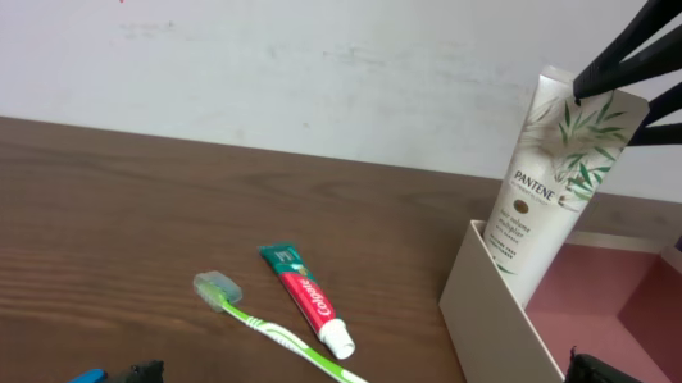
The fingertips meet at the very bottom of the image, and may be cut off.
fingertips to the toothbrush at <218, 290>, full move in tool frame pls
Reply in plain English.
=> The TCP reaches the toothbrush at <218, 290> after a tool-frame translation of 10.8 cm to the left, 11.2 cm down and 20.1 cm forward.
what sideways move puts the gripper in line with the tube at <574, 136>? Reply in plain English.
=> The TCP must translate sideways to align with the tube at <574, 136>, by 12.9 cm to the right.
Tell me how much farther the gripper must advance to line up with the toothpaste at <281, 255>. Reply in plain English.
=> The fingertips would draw even with the toothpaste at <281, 255> after a forward move of 25.7 cm.
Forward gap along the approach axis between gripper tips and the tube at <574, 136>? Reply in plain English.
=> Only counting the approach direction, the tube at <574, 136> is forward of the fingertip plane by 17.3 cm.
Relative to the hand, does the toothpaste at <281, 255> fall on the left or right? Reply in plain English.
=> To reach the toothpaste at <281, 255>, the hand has to go left.
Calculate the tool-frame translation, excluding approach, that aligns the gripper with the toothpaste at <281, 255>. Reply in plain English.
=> Aligning the claw with the toothpaste at <281, 255> in the gripper frame takes 6.8 cm to the left and 11.3 cm down.
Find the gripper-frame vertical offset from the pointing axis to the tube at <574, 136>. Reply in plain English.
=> The up/down move of the end effector in its own frame that lines it up with the tube at <574, 136> is 1.5 cm up.
